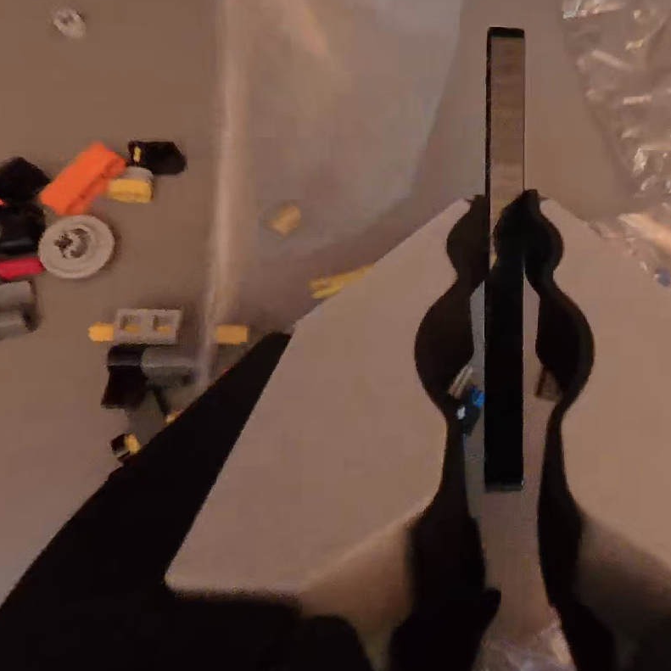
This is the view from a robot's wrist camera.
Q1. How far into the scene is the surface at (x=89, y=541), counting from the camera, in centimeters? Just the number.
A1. 7.7

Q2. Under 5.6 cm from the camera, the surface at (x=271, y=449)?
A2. No.

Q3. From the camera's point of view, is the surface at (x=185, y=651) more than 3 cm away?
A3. Yes.

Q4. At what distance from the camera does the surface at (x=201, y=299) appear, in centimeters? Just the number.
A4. 21.2

